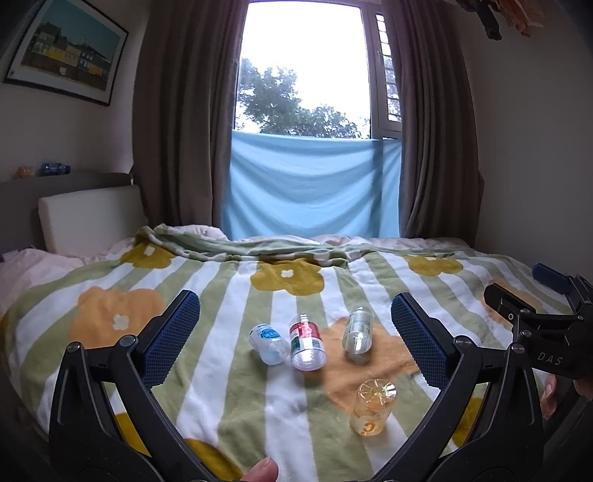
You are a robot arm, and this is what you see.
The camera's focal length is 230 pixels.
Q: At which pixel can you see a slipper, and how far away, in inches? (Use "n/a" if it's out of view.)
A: n/a
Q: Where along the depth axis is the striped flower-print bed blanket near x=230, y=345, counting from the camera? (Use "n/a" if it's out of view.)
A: 16.8 inches
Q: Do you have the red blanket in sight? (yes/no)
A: no
